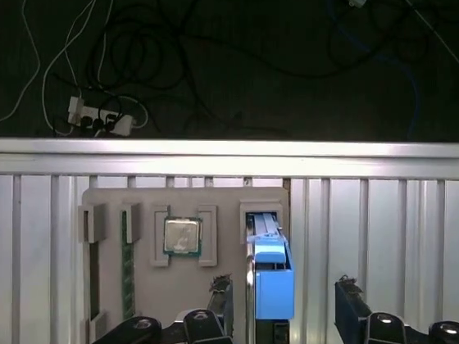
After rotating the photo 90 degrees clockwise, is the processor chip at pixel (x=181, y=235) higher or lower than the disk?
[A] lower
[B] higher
B
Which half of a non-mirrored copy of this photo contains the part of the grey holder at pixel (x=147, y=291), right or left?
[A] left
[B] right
A
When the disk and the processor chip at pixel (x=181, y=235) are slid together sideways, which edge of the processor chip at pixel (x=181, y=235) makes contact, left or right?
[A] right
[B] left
A
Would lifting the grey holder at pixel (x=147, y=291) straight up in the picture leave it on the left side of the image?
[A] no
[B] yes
B
